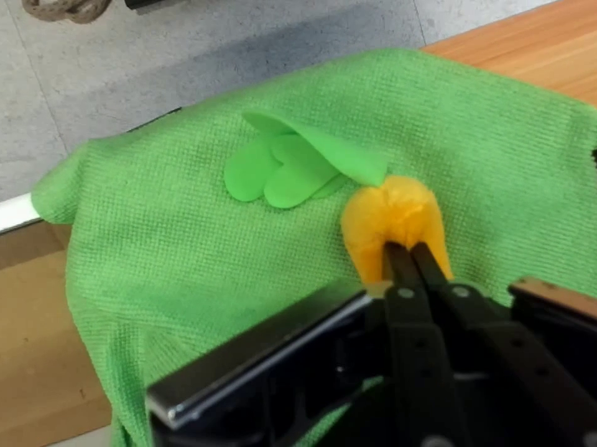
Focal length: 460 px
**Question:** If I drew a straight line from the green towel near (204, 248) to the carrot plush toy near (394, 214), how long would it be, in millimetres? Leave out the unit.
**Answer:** 84

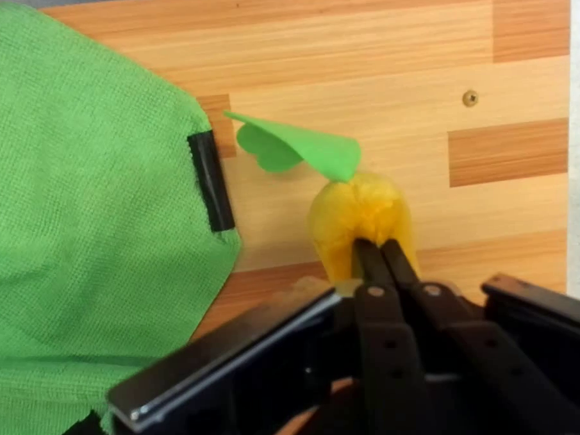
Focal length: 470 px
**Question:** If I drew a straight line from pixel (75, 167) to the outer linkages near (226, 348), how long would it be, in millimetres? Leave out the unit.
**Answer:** 164

